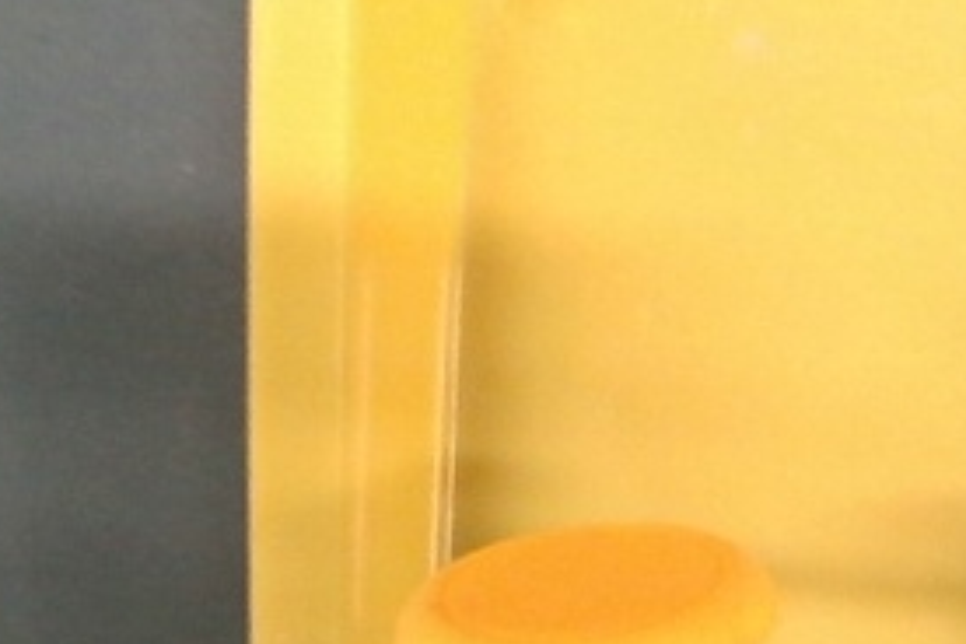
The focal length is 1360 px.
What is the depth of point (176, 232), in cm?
22.4
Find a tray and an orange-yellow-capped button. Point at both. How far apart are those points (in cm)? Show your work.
Tray: at (827, 152), depth: about 21.2 cm
Orange-yellow-capped button: at (579, 635), depth: about 13.6 cm
Gap in the image plane: about 7.0 cm
Depth gap = 21.2 - 13.6 = 7.6 cm
Total distance = sqrt(gap in the image plane^2 + depth gap^2) = sqrt(7.0^2 + 7.6^2) = 10.3 cm
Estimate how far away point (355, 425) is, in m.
0.200
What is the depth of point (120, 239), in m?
0.224
